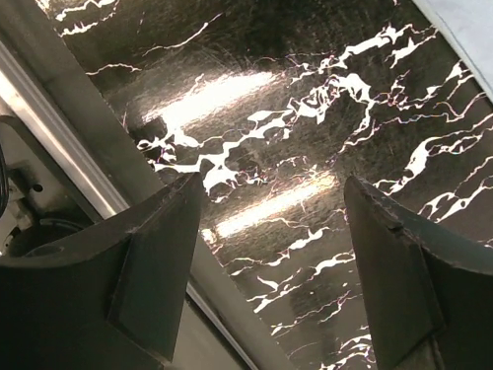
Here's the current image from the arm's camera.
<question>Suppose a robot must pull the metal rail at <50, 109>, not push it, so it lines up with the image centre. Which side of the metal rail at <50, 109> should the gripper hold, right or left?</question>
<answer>right</answer>
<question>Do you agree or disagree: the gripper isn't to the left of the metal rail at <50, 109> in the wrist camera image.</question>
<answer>agree</answer>
